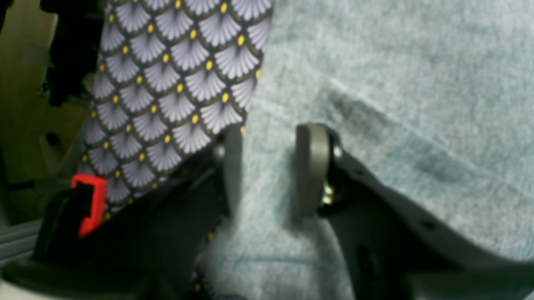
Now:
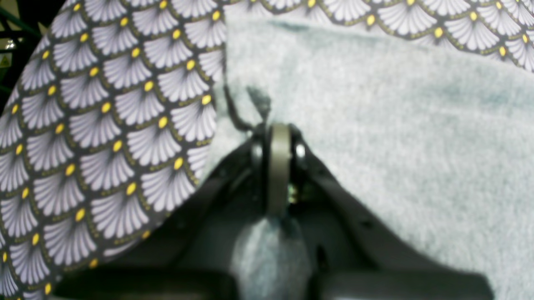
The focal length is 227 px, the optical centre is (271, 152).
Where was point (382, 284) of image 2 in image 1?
on the gripper
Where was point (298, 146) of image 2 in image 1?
moved
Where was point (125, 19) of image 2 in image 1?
out of view
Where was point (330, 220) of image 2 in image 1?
on the gripper
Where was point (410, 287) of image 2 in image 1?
on the gripper
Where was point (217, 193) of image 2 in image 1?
on the gripper
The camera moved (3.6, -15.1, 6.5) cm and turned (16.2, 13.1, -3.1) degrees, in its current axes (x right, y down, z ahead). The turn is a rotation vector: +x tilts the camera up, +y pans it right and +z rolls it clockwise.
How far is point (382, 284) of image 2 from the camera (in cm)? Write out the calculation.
In image 1: it moves with the camera, so can't triangulate
Depth by eye ~ 3.9 cm
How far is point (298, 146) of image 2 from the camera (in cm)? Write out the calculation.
In image 1: it moved, so can't triangulate
Depth by eye ~ 9.8 cm
